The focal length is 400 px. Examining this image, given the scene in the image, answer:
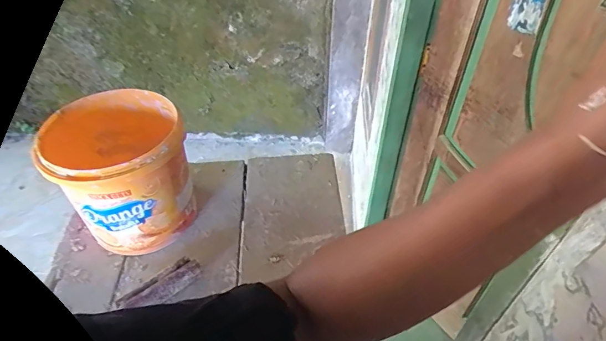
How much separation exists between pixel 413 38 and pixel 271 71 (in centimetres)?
99.4

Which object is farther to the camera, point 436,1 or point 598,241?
point 436,1

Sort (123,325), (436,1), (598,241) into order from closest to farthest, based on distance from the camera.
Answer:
(123,325) → (598,241) → (436,1)

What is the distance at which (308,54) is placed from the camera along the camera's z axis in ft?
6.259

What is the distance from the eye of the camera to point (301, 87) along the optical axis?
2049 mm

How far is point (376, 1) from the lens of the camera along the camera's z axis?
166.3cm

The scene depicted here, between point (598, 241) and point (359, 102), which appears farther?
point (359, 102)

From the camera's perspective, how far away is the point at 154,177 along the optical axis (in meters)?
0.453

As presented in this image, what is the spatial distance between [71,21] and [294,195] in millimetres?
1609

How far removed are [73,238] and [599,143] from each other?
0.578 metres

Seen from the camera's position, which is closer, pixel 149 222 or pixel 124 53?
pixel 149 222

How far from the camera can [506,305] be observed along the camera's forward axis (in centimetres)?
43.3

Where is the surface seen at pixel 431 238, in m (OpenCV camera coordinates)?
(0.079, 0.042, 0.244)

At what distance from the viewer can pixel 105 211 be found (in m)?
0.458

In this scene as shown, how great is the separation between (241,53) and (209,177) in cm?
139.7

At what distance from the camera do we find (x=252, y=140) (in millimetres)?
2275

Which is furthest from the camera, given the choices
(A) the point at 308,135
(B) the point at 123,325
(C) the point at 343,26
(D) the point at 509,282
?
(A) the point at 308,135

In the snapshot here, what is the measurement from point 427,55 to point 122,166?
2.984 feet

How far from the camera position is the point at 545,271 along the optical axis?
36.5 centimetres

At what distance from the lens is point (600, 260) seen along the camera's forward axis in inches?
11.70

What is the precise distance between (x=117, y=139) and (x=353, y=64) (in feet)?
4.846

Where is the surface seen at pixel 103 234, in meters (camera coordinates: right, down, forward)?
(-0.246, 0.079, 0.493)

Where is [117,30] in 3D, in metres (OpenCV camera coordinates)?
(-0.794, -0.600, 1.707)
